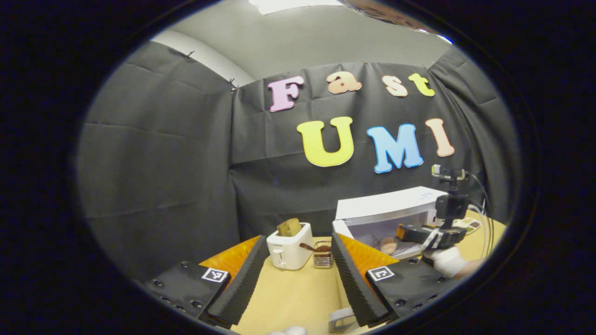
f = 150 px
the point at (247, 70) depth estimate (cm) ... 207.5
3D dist the point at (311, 247) to the point at (393, 110) (cm) ... 105.8
the point at (393, 159) depth from viewpoint (cm) ... 76.7
the point at (247, 70) ↔ the point at (304, 145) distance (cm) ... 244.5
est. distance the point at (261, 73) to the point at (393, 159) (cm) ... 275.4
depth reading for the point at (261, 73) (cm) ... 219.9
the point at (311, 247) distance from viewpoint (cm) ... 47.1
